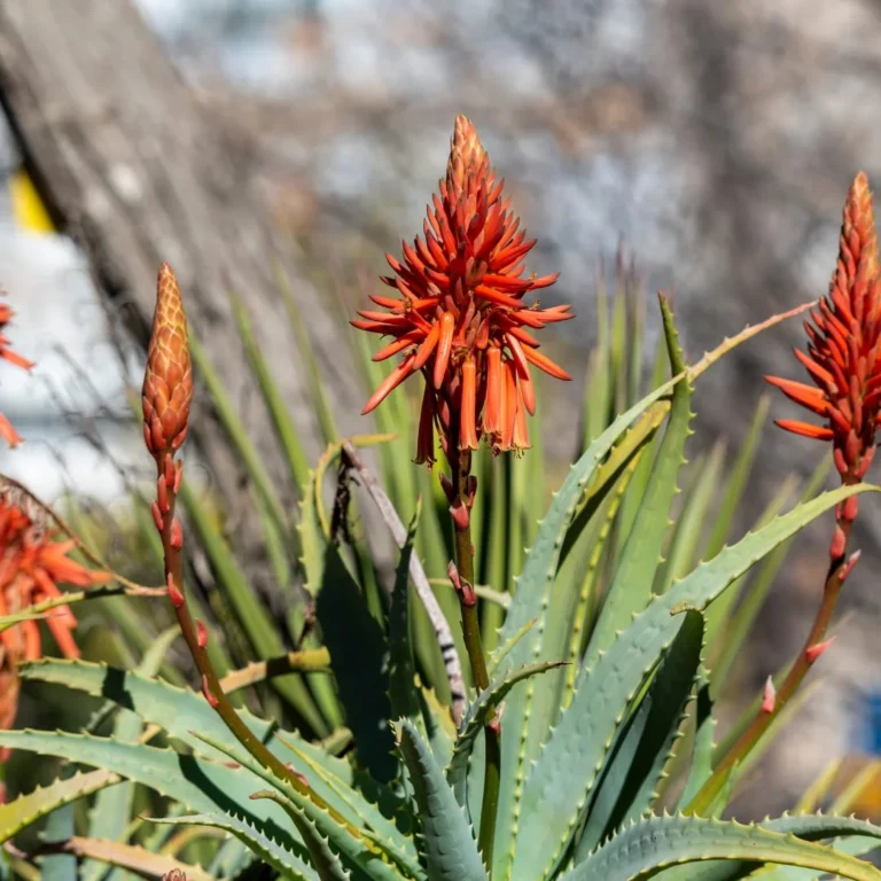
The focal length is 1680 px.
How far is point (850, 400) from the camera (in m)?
1.129
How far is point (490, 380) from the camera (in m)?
1.022
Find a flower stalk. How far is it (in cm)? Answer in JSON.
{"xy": [170, 529], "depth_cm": 103.4}
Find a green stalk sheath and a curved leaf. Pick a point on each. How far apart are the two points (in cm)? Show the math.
Green stalk sheath: at (476, 662), depth ~ 103.5 cm
Curved leaf: at (649, 512), depth ~ 126.9 cm
Gap across the image ~ 15.9 cm
Depth gap = 126.9 - 103.5 = 23.4 cm
Straight-line distance = sqrt(gap across the image**2 + depth gap**2) = sqrt(15.9**2 + 23.4**2) = 28.3 cm
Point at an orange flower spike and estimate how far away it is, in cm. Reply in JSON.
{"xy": [465, 305], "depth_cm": 102.1}
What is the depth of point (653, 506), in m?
1.266
